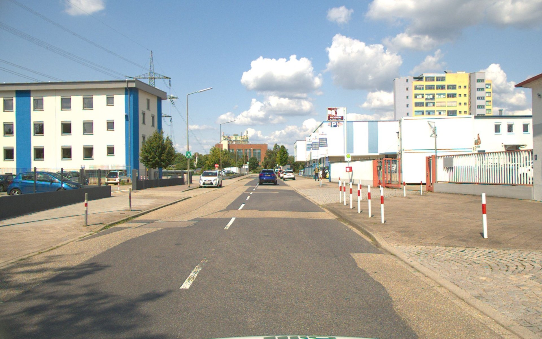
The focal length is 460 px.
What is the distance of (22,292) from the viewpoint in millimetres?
6300

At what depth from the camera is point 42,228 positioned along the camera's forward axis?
43.3ft

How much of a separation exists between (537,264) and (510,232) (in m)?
3.14

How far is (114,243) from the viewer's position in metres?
10.6

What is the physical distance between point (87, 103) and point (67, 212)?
46.6 meters

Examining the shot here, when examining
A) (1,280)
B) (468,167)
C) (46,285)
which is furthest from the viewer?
(468,167)

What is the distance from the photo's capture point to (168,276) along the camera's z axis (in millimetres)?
6985

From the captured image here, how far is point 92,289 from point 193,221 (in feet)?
28.4

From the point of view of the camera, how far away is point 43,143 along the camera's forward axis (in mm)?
58302

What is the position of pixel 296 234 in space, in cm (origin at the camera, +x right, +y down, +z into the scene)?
(53, 164, 1165)

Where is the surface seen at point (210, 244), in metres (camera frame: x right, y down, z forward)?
(-1.43, 1.63, 10.03)

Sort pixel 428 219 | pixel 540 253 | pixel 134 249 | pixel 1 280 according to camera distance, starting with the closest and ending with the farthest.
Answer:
pixel 1 280, pixel 540 253, pixel 134 249, pixel 428 219

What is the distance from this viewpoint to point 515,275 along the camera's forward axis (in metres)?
6.79

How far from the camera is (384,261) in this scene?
821cm

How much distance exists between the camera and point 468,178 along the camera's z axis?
2299cm

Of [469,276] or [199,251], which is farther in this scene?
[199,251]

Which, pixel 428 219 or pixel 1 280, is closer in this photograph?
pixel 1 280

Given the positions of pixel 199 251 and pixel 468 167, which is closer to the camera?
pixel 199 251

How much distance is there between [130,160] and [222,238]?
163 feet

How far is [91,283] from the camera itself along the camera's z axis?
6.74 m

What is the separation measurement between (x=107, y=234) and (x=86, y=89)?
49897 mm

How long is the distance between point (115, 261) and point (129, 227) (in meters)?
5.88

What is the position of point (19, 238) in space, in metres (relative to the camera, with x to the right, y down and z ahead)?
(-6.82, 1.81, 12.16)
